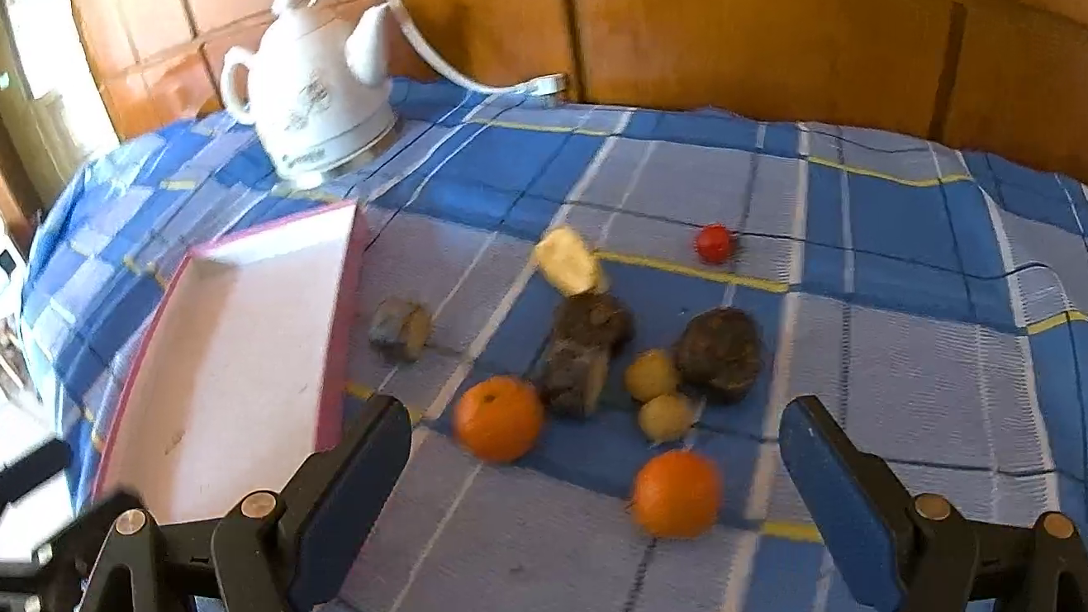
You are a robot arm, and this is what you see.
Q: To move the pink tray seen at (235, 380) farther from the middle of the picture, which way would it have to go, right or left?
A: Left.
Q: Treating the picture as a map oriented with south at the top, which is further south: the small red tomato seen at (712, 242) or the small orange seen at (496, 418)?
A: The small red tomato.
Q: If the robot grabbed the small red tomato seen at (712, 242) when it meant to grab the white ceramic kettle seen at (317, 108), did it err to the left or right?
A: Right.
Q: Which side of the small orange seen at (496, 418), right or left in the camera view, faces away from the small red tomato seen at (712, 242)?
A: Left.
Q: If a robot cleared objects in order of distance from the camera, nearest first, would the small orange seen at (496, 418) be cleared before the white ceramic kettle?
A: Yes.
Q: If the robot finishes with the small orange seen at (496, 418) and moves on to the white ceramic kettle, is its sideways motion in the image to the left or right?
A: Left.
